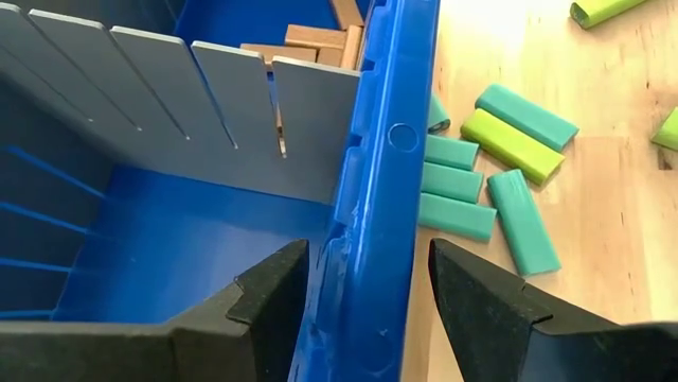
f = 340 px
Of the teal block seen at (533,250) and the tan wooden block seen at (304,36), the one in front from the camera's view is the teal block.
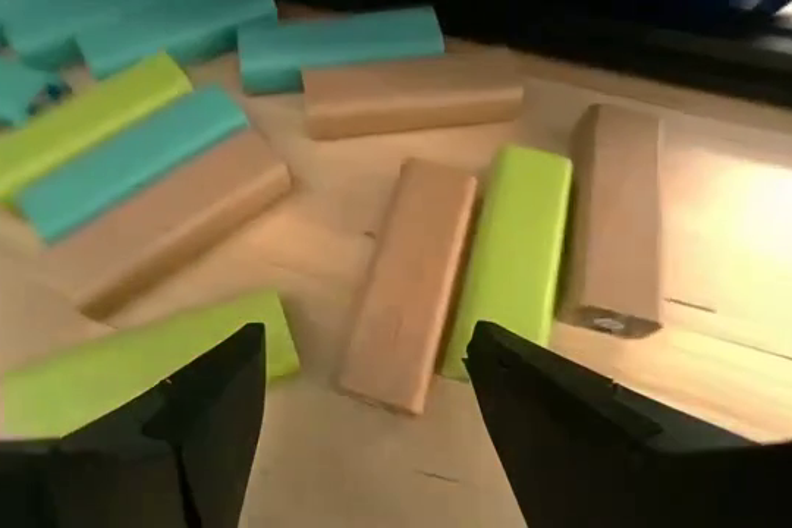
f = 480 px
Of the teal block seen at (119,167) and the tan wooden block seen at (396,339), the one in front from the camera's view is the tan wooden block.
